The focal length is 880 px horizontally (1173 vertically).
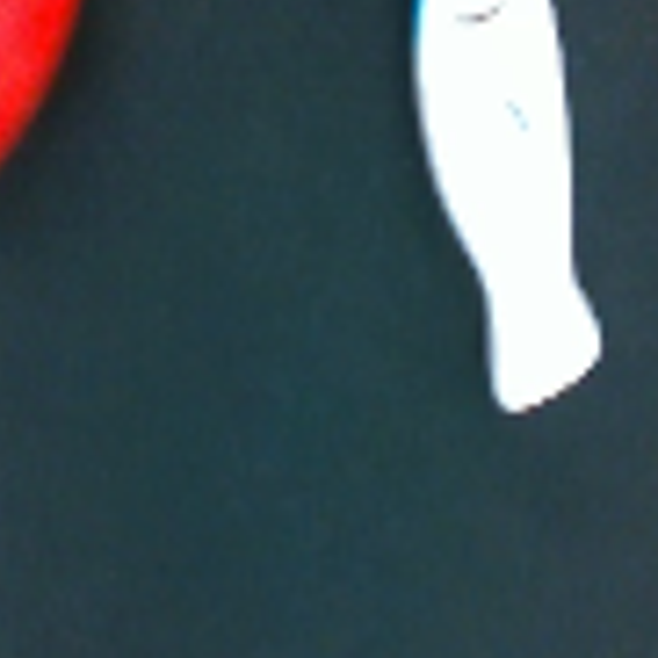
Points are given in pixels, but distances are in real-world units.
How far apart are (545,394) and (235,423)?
0.084 meters

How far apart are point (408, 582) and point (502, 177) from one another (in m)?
0.094

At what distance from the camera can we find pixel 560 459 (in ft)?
0.814

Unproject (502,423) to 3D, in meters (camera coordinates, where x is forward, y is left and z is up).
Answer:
(0.244, -0.048, -0.019)

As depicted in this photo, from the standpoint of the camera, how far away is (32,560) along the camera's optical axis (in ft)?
0.821

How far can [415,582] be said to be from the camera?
0.258m

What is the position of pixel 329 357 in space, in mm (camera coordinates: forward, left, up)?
(236, 0, -6)

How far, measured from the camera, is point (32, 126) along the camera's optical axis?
0.706 ft

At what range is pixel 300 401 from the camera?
239 millimetres

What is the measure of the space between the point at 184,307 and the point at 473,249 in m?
0.075

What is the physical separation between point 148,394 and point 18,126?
64 millimetres

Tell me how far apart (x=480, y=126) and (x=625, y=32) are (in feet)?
0.123

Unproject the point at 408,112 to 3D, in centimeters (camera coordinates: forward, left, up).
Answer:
(21.9, -1.9, 4.0)

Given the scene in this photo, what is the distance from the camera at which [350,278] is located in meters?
0.230

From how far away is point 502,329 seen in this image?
23.1cm

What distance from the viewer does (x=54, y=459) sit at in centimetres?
24.2

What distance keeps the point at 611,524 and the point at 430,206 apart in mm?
90

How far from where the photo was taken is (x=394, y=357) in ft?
0.778
